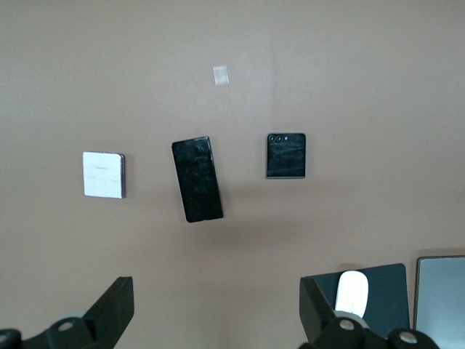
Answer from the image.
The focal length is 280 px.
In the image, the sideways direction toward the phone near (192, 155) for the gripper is left.
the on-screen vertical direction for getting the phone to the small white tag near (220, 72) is up
